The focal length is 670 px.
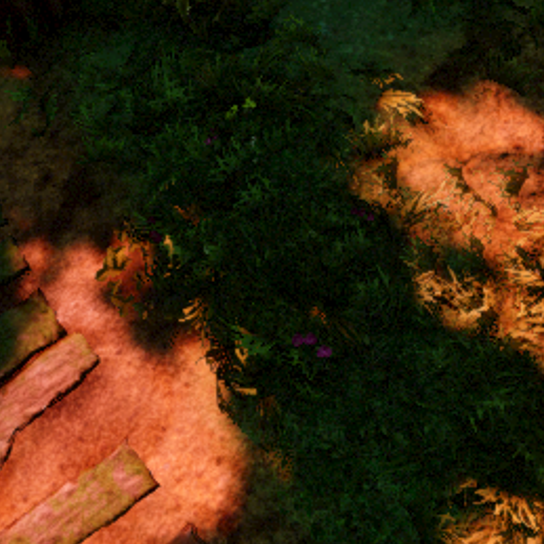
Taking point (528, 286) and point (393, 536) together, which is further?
point (528, 286)

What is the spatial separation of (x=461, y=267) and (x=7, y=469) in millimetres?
2589

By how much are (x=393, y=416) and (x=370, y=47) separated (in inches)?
87.1

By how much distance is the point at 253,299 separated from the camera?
11.8 ft

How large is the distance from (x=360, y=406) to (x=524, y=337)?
2.75 ft

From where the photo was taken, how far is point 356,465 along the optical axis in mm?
3527

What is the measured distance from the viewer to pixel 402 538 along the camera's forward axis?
3441 mm

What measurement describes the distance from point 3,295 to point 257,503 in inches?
70.5

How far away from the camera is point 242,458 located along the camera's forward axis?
141 inches

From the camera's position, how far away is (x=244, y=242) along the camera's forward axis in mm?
3809

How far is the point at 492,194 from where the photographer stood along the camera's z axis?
3989 millimetres

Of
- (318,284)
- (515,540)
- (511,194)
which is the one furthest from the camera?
(511,194)

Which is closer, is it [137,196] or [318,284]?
[318,284]

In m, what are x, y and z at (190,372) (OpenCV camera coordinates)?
(-0.46, 0.51, 3.74)

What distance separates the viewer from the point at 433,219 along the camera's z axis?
393 centimetres

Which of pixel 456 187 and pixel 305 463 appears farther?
pixel 456 187

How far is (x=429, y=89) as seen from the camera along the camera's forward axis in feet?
13.9

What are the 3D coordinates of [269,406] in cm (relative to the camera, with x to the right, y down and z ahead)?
(-4, 62, 352)

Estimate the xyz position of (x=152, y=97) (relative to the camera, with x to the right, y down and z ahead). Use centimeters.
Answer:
(-75, -111, 412)

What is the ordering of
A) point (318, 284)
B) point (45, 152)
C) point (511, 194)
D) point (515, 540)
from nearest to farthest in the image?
point (515, 540)
point (318, 284)
point (511, 194)
point (45, 152)

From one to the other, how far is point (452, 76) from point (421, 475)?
2.27 meters

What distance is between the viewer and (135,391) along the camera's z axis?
147 inches

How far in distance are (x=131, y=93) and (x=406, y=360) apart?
221 cm
